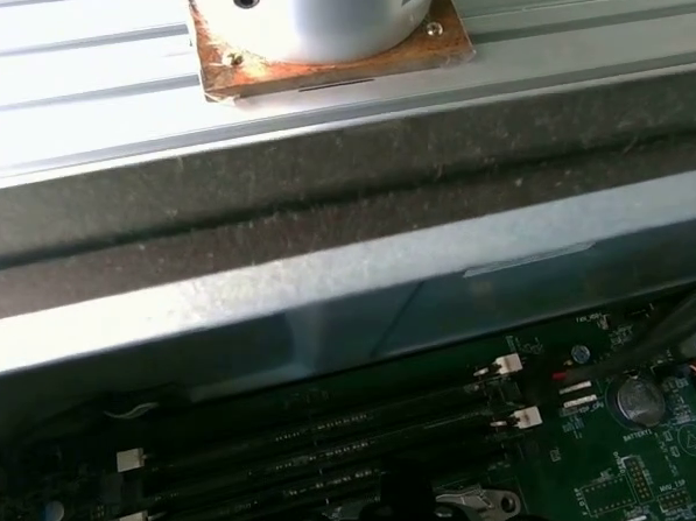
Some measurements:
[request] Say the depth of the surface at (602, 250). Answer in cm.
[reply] 10.8 cm
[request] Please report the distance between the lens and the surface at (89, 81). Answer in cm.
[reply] 25.5 cm
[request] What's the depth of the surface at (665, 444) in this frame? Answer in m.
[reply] 0.188 m
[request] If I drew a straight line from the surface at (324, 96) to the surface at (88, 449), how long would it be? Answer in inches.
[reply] 8.1 in
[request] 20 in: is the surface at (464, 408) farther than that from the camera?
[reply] No
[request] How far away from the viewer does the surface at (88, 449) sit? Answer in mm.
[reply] 172 mm
